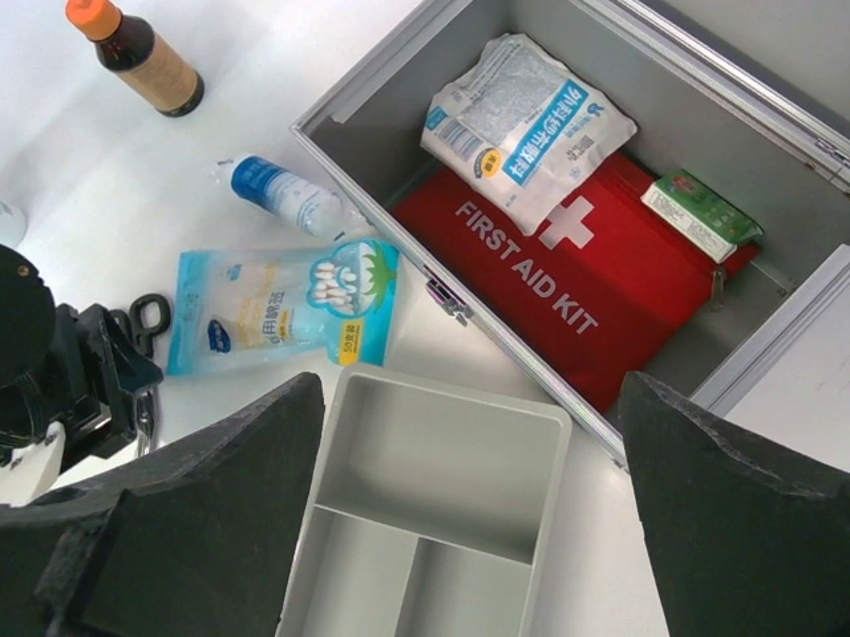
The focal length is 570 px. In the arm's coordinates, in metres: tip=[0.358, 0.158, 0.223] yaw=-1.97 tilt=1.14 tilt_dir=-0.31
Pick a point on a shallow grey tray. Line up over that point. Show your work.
Shallow grey tray: pixel (442, 454)
Going straight down, the gripper lands at: (538, 428)
Offset right in the image ≈ -0.060 m
Offset up in the image ≈ -0.014 m
Image right, in the arm's axes = (cos(yaw), sin(yaw)) = (cos(-1.97), sin(-1.97)) = (-0.389, -0.921)
Image up, in the arm's axes = (-sin(yaw), cos(yaw)) = (0.921, -0.389)
Move = offset right × image right + offset up × image up = -0.060 × (-0.389, -0.921) + (-0.014) × (0.921, -0.389) = (0.010, 0.061) m
Goal = tip + move = (0.358, 0.158) + (0.010, 0.061) = (0.368, 0.219) m
Length of the move = √(0.010² + 0.061²) = 0.062 m
Lined up before the move (within 0.02 m)? 0.062 ≥ 0.02, so no
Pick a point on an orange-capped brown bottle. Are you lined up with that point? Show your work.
Orange-capped brown bottle: pixel (138, 56)
Going straight down, the gripper lands at: (538, 428)
Offset right in the image ≈ -0.270 m
Offset up in the image ≈ 0.262 m
Image right, in the arm's axes = (cos(yaw), sin(yaw)) = (cos(-1.97), sin(-1.97)) = (-0.389, -0.921)
Image up, in the arm's axes = (-sin(yaw), cos(yaw)) = (0.921, -0.389)
Move = offset right × image right + offset up × image up = -0.270 × (-0.389, -0.921) + 0.262 × (0.921, -0.389) = (0.346, 0.147) m
Goal = tip + move = (0.358, 0.158) + (0.346, 0.147) = (0.704, 0.305) m
Length of the move = √(0.346² + 0.147²) = 0.376 m
Lined up (within 0.02 m)? 0.376 ≥ 0.02, so no
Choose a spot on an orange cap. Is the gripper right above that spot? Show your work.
Orange cap: pixel (98, 27)
Going straight down, the gripper lands at: (538, 428)
Offset right in the image ≈ -0.276 m
Offset up in the image ≈ 0.263 m
Image right, in the arm's axes = (cos(yaw), sin(yaw)) = (cos(-1.97), sin(-1.97)) = (-0.389, -0.921)
Image up, in the arm's axes = (-sin(yaw), cos(yaw)) = (0.921, -0.389)
Move = offset right × image right + offset up × image up = -0.276 × (-0.389, -0.921) + 0.263 × (0.921, -0.389) = (0.350, 0.152) m
Goal = tip + move = (0.358, 0.158) + (0.350, 0.152) = (0.708, 0.310) m
Length of the move = √(0.350² + 0.152²) = 0.382 m
Lined up (within 0.02 m)? 0.382 ≥ 0.02, so no
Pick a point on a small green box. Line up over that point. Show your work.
Small green box: pixel (685, 202)
Going straight down, the gripper lands at: (538, 428)
Offset right in the image ≈ 0.090 m
Offset up in the image ≈ 0.121 m
Image right, in the arm's axes = (cos(yaw), sin(yaw)) = (cos(-1.97), sin(-1.97)) = (-0.389, -0.921)
Image up, in the arm's axes = (-sin(yaw), cos(yaw)) = (0.921, -0.389)
Move = offset right × image right + offset up × image up = 0.090 × (-0.389, -0.921) + 0.121 × (0.921, -0.389) = (0.076, -0.130) m
Goal = tip + move = (0.358, 0.158) + (0.076, -0.130) = (0.434, 0.028) m
Length of the move = √(0.076² + (-0.130)²) = 0.151 m
Lined up before the move (within 0.02 m)? 0.151 ≥ 0.02, so no
